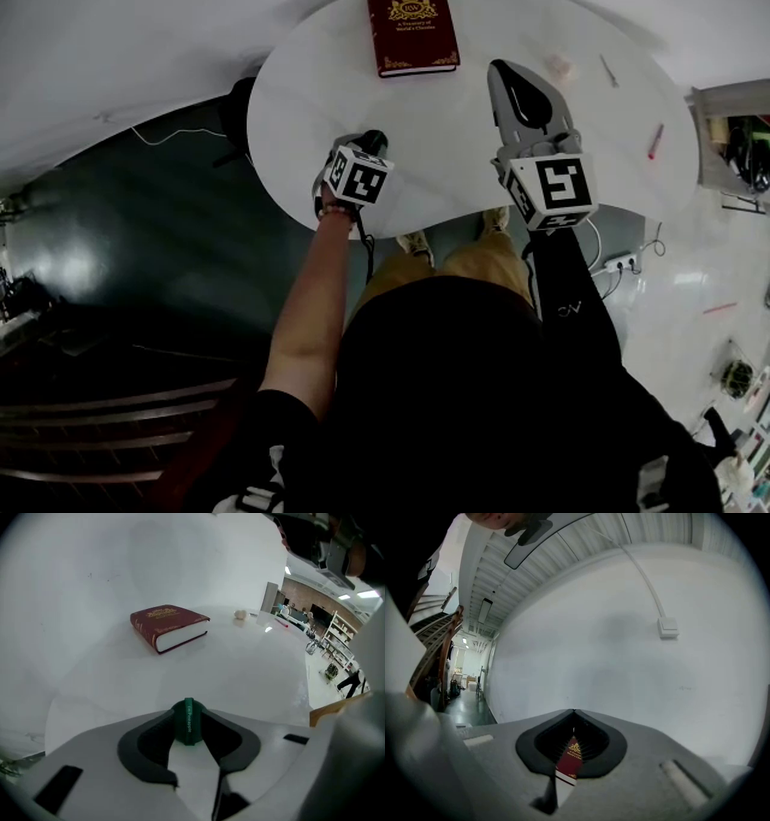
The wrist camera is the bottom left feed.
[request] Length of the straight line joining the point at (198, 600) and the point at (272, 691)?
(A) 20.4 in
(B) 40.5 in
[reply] A
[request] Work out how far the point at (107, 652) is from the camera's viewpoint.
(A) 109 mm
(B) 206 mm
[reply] B
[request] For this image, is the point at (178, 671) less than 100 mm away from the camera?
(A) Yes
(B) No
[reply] B
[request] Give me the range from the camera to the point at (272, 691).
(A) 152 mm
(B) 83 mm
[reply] A
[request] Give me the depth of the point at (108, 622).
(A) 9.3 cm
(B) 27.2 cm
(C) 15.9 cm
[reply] B
